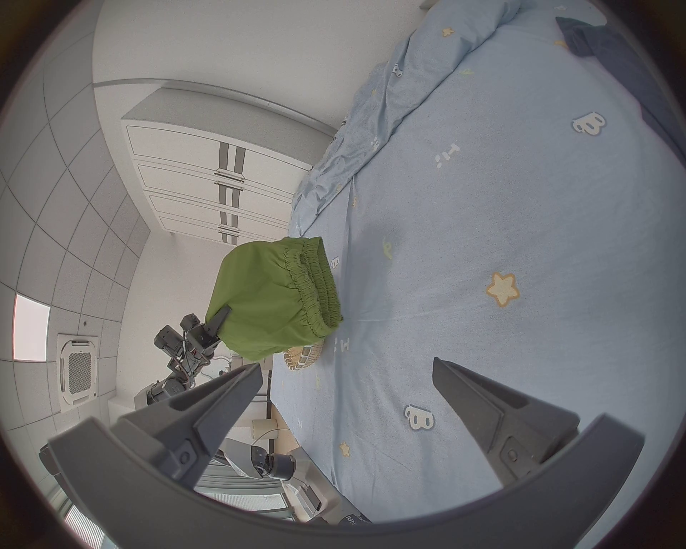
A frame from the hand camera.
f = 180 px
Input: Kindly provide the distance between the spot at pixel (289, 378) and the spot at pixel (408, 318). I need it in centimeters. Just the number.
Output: 67.0
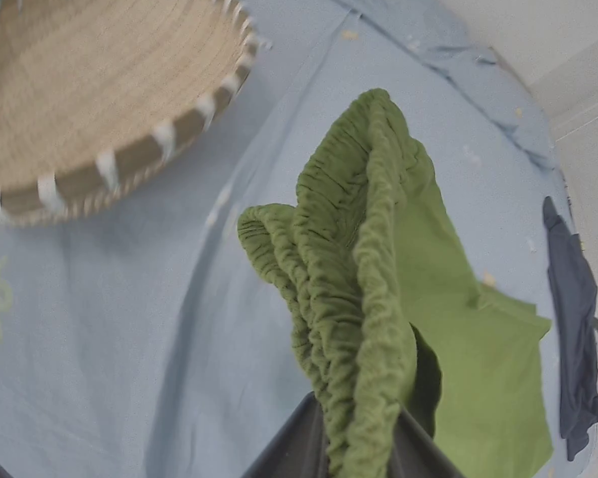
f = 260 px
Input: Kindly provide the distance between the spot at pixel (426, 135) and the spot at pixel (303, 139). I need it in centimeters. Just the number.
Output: 22.0
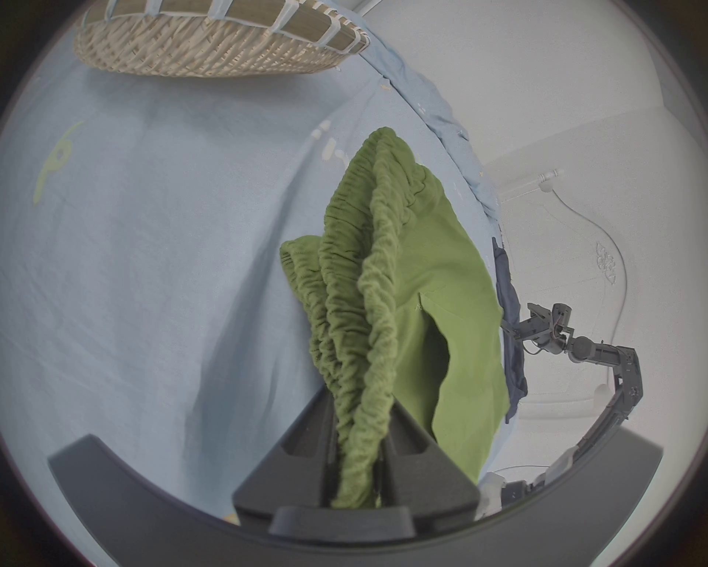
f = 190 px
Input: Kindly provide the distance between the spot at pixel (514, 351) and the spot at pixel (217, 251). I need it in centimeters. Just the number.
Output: 85.3
